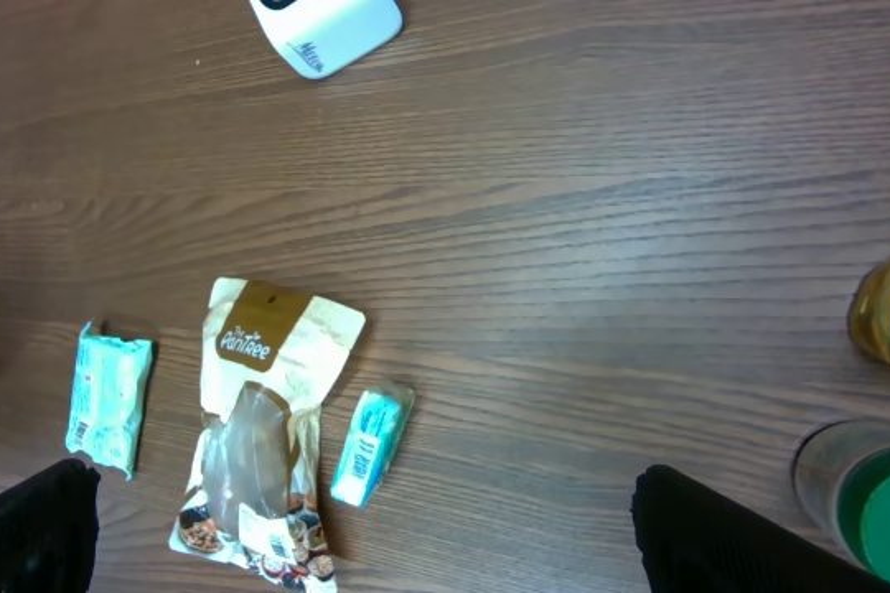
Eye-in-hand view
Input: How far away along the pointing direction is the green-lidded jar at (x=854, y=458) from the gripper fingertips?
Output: 119mm
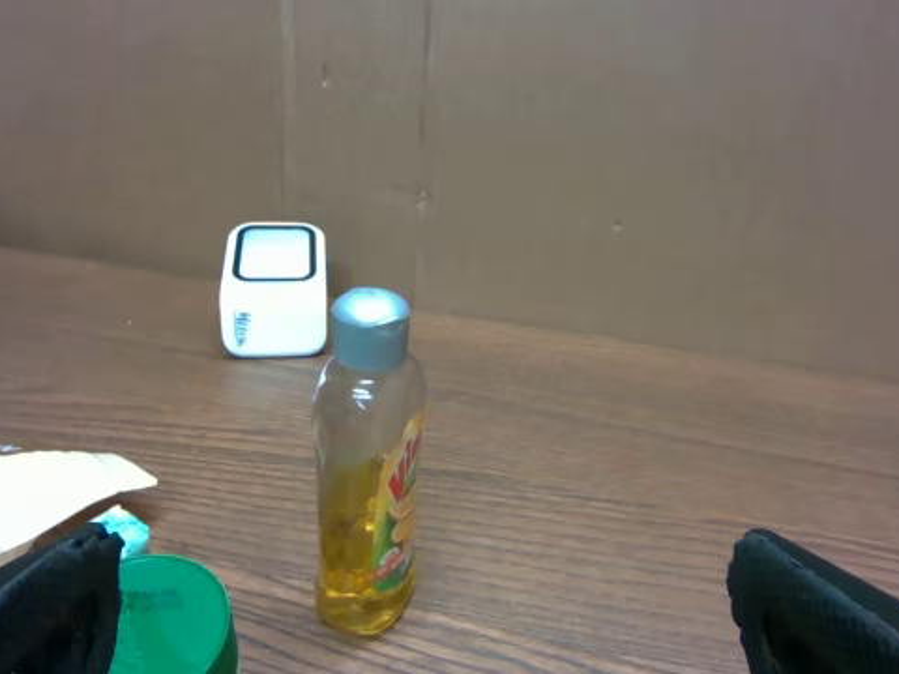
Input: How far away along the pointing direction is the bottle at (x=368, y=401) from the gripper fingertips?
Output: 137mm
